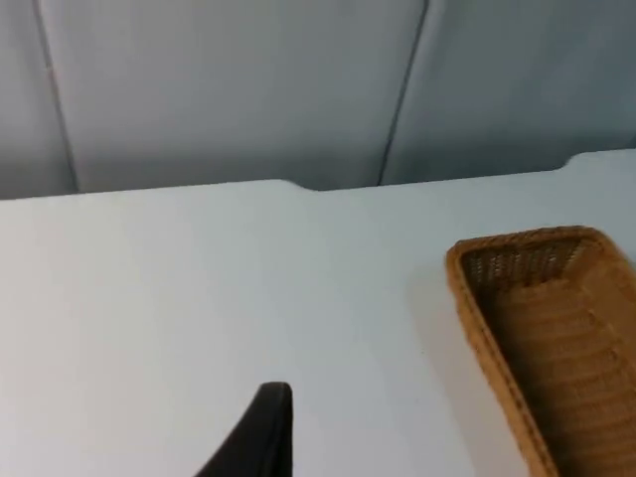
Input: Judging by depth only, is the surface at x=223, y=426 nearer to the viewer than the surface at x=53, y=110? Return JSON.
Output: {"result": true}
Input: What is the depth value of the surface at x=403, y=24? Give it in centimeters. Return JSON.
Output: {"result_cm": 70.4}
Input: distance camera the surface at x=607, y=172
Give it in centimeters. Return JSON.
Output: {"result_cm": 83.4}
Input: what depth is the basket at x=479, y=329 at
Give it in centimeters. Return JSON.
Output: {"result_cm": 56.6}
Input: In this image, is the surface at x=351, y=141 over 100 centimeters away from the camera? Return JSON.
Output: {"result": false}
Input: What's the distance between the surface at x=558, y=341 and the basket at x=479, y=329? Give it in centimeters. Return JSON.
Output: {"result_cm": 12.0}
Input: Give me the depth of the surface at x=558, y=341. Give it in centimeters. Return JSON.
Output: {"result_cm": 63.2}
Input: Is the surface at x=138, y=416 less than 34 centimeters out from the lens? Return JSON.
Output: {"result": false}
